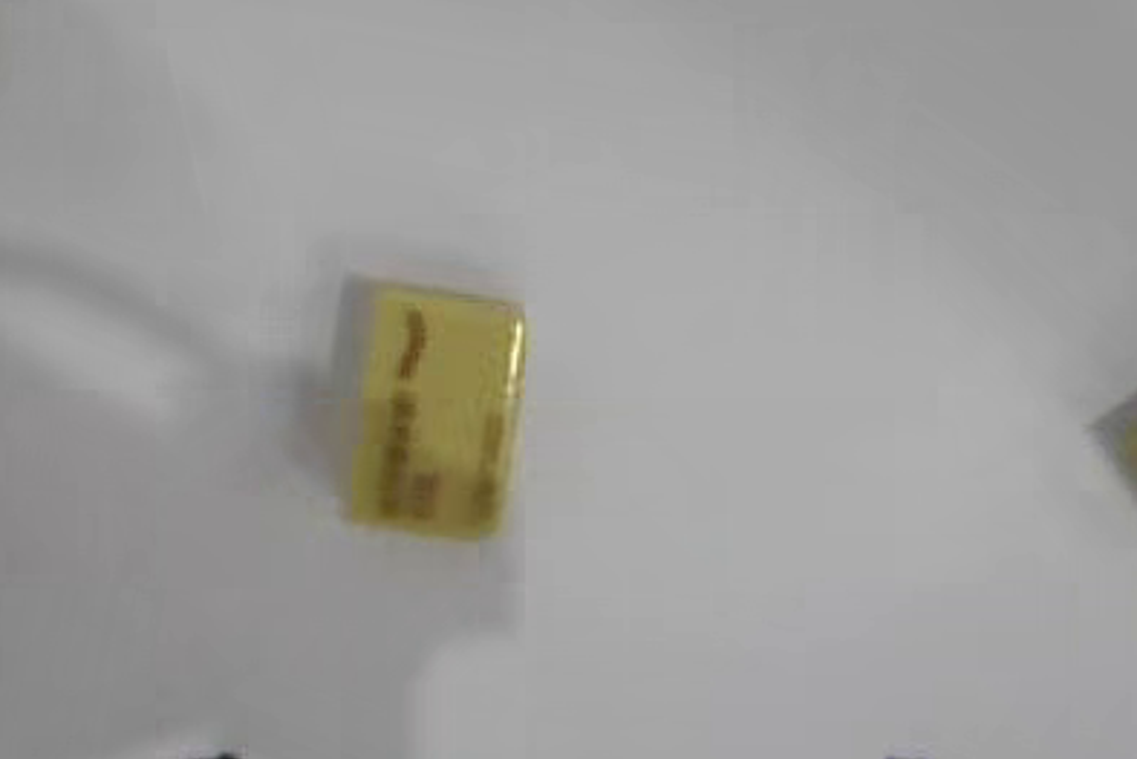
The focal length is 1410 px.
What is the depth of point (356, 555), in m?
0.194
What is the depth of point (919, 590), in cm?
20.0
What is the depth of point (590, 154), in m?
0.188
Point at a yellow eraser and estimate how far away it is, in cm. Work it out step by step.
Pixel: (445, 356)
Opposite edges: (420, 531), (447, 296)
Apparent span = sqrt((447 - 420)**2 + (531 - 296)**2) = 237 px
Real span ~ 3.0 cm
Distance from the camera = focal length * real span / apparent span = 1410 * 3.0 / 237 = 17.8 cm
